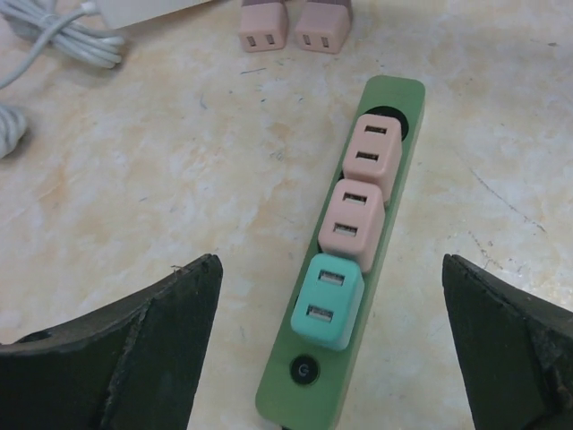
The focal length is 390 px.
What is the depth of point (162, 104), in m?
0.362
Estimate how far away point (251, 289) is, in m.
0.273
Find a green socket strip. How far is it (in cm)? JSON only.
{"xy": [301, 407], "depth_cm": 20.9}
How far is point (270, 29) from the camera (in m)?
0.348
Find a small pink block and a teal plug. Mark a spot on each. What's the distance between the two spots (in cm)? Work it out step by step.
Small pink block: pixel (354, 217), depth: about 19.8 cm
Teal plug: pixel (325, 313), depth: about 18.5 cm
Difference in the image plane: about 4.8 cm
Depth difference = 19.8 - 18.5 = 1.3 cm
Total distance = sqrt(difference in the image plane^2 + depth difference^2) = sqrt(4.8^2 + 1.3^2) = 5.0 cm
